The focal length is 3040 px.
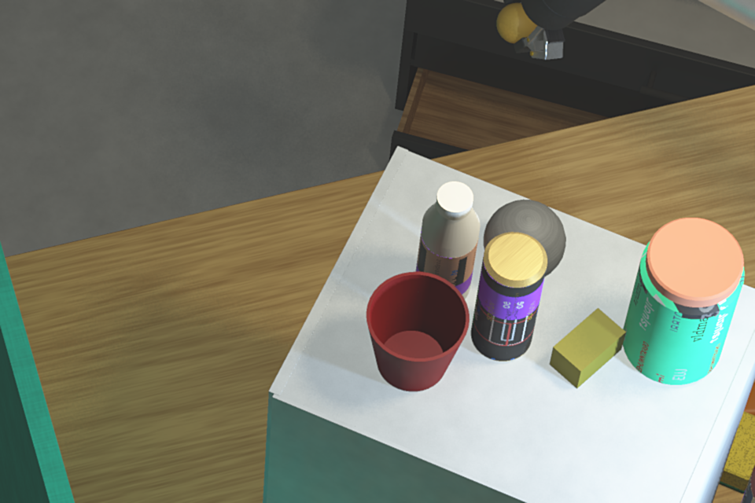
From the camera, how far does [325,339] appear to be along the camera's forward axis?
102.53 inches

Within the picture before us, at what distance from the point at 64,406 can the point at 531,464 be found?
641 millimetres

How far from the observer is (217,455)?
3.001 metres

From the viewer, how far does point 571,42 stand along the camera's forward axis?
3845 millimetres

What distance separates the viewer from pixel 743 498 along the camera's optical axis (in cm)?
288.3

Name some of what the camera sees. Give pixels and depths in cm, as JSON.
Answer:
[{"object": "can", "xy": [508, 296], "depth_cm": 250.5}, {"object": "block", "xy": [587, 348], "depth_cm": 257.9}]

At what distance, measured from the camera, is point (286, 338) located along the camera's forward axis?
10.084 feet

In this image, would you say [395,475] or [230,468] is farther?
[230,468]

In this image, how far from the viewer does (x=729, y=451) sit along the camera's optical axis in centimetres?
288.5

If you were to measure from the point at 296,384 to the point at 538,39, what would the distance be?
2.250 feet

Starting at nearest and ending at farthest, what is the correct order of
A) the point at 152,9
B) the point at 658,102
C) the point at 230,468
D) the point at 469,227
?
the point at 469,227 < the point at 230,468 < the point at 658,102 < the point at 152,9

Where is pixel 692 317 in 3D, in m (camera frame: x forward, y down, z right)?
(2.495, 0.055, 0.258)

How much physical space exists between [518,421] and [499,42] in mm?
1376

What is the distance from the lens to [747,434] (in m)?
3.008

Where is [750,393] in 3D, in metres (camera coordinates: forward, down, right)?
(3.047, 0.142, 0.374)

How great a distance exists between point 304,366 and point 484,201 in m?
0.232

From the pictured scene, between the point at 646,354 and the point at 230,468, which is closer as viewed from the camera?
the point at 646,354

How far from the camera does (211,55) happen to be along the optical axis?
4323mm
